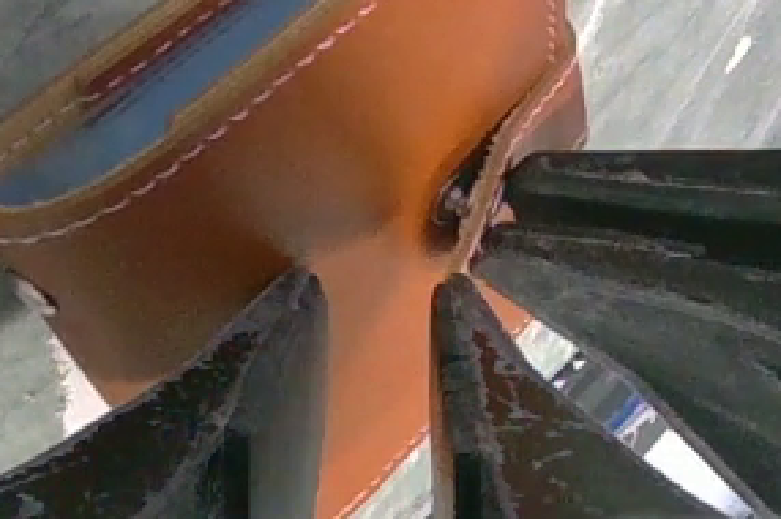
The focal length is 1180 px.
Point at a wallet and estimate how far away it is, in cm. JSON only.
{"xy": [301, 121], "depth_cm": 12.9}
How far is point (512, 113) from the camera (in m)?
0.16
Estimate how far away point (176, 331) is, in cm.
13.6
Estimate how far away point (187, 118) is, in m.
0.12
